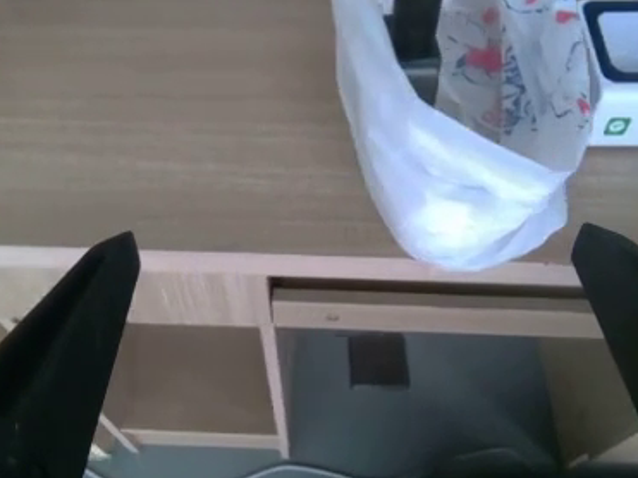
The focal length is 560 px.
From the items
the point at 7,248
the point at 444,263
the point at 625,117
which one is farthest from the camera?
the point at 625,117

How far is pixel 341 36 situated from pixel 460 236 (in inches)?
7.00

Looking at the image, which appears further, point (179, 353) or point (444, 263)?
point (179, 353)

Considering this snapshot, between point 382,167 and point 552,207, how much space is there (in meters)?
0.118

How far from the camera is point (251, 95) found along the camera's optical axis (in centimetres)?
51.6

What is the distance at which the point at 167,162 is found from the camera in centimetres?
46.4

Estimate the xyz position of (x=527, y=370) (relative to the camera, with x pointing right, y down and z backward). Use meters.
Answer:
(0.414, 0.264, -1.135)

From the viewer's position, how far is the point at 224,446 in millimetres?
1014

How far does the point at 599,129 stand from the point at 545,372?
2.523ft

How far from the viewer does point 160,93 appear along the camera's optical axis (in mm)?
513

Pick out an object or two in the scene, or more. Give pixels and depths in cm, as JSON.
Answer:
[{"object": "bag", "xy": [465, 107], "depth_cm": 49.4}]

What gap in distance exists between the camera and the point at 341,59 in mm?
448

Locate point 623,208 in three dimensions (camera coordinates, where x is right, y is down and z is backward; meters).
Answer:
(0.236, -0.023, -0.451)

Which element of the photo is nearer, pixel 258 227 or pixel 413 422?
pixel 258 227

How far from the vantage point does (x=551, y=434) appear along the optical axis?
3.474 feet

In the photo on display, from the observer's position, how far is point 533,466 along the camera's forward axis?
40.24 inches

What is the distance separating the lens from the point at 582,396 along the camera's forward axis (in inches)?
37.73

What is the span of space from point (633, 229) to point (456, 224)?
178 millimetres
